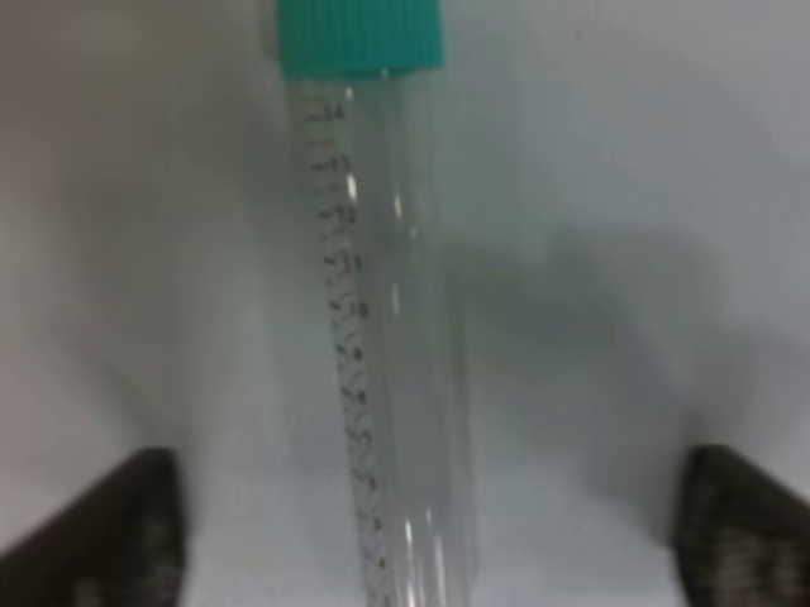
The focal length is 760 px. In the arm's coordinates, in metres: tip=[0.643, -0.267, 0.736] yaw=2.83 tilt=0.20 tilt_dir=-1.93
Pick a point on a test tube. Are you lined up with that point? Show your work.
Test tube: pixel (392, 318)
Where the gripper would land: (429, 479)
Offset right in the picture ≈ -0.006 m
Offset up in the picture ≈ 0.029 m
Picture right, in the arm's axes = (cos(yaw), sin(yaw)) = (cos(2.83), sin(2.83)) = (-0.952, 0.307)
Picture up, in the arm's axes = (-sin(yaw), cos(yaw)) = (-0.307, -0.952)
Move = offset right × picture right + offset up × picture up = -0.006 × (-0.952, 0.307) + 0.029 × (-0.307, -0.952) = (-0.003, -0.029) m
Goal = tip + move = (0.643, -0.267) + (-0.003, -0.029) = (0.640, -0.296) m
Distance to move = √((-0.003)² + (-0.029)²) = 0.029 m
Lined up (within 0.02 m)? 0.029 ≥ 0.02, so no
